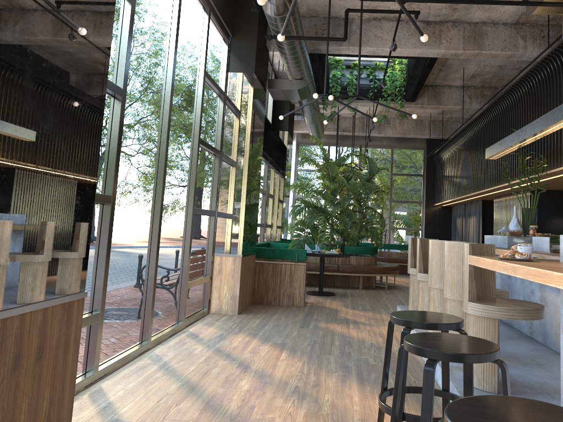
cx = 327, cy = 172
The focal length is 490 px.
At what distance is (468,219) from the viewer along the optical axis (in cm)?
1227

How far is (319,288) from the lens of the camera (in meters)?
8.83

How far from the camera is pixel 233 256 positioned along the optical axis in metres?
6.48

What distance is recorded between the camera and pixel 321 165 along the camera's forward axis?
435 inches

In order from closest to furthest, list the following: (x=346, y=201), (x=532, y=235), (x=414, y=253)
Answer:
(x=532, y=235) → (x=414, y=253) → (x=346, y=201)

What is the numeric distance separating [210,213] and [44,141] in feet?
13.7

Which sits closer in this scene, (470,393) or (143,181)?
(470,393)

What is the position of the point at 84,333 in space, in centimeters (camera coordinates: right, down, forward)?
(-171, 114, 343)

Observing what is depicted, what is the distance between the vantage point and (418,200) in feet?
48.2

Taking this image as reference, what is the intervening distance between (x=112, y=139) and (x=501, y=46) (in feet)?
19.5

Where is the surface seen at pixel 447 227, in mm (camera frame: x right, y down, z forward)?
(3520, 1623, 14337)

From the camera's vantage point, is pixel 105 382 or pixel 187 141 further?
pixel 187 141

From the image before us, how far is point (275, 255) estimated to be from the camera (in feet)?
24.6

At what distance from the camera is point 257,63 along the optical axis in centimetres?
693

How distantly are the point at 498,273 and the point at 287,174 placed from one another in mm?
5740

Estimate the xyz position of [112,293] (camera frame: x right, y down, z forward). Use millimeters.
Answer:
(-1688, 957, 3834)

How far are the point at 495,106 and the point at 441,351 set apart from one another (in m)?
7.31

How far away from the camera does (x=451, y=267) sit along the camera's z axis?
13.6 ft

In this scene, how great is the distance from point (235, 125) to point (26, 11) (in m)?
4.68

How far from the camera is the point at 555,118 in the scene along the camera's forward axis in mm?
4785

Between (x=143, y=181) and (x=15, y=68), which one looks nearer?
(x=15, y=68)

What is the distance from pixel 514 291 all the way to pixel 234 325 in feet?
10.8

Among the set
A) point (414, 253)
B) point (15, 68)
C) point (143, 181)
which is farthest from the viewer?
point (414, 253)
